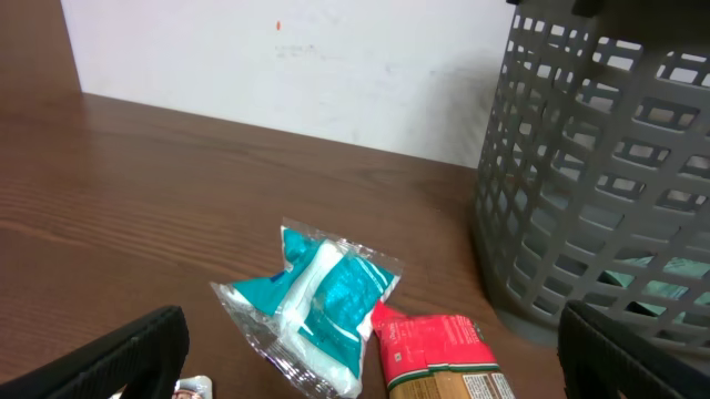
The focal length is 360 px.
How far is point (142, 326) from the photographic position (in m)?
0.07

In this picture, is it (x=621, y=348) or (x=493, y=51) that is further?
(x=493, y=51)

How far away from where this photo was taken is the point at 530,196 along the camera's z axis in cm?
26.8

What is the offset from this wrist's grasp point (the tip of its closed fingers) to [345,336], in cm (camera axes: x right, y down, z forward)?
(-0.8, 6.0, 15.1)

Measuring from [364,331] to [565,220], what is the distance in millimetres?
164

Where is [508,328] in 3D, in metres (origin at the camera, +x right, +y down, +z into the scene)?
(0.135, 0.115, 0.321)

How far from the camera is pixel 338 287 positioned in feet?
0.90

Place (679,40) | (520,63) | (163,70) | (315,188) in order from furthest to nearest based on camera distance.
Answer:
(163,70) → (315,188) → (520,63) → (679,40)

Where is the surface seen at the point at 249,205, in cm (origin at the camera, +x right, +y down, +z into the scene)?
(-12.7, 0.6, 42.0)

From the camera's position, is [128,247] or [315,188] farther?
[315,188]

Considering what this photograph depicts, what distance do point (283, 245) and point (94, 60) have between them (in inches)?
21.52

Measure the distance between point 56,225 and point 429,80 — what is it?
49.5cm

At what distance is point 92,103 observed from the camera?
59.5 cm

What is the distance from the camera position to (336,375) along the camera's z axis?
8.44 inches

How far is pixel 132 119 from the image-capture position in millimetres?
569

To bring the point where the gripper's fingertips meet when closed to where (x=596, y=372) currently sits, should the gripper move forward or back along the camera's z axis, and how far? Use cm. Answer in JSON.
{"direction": "back", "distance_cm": 2.8}

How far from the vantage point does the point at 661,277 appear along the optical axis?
237 millimetres

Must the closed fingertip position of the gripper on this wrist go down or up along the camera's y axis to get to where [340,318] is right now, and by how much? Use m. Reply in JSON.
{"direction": "down", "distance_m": 0.053}

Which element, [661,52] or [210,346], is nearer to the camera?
[661,52]

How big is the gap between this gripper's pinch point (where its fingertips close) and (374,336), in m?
0.21

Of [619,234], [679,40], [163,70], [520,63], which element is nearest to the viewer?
[679,40]

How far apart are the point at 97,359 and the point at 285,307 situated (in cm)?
16.8

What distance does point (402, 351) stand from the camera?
0.824ft

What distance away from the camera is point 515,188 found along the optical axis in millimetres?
299

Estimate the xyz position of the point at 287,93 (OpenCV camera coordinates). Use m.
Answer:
(-0.115, -0.174, 0.589)

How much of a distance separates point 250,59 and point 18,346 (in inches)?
18.20

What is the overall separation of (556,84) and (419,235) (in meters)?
0.23
